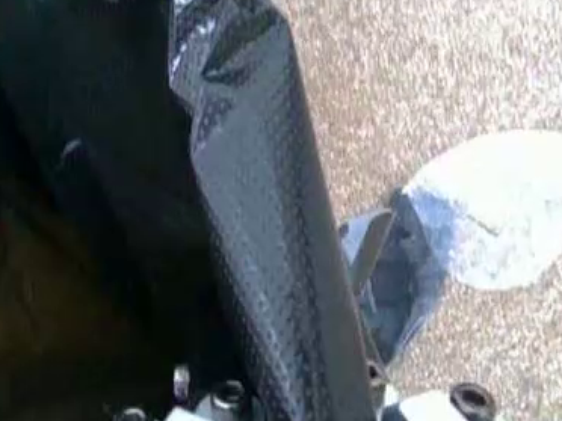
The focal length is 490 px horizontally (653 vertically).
Q1. Who is nearer to the camera, the spot at (325, 334) or the spot at (396, 174)?
A1. the spot at (325, 334)

Q2. Along the viewing direction, how far away is the spot at (419, 21)? A rough figure will do.
A2. ~323 millimeters

Q3. Quick one: depth of the spot at (453, 41)? A rough figure will do.
A3. ~316 millimeters

Q4. Could you estimate how far the spot at (466, 361) is from the camera? A rough figure will do.
A4. ~285 millimeters

Q5. How far from the camera would you say the spot at (558, 208) is? A rough figure will do.
A5. ~285 millimeters

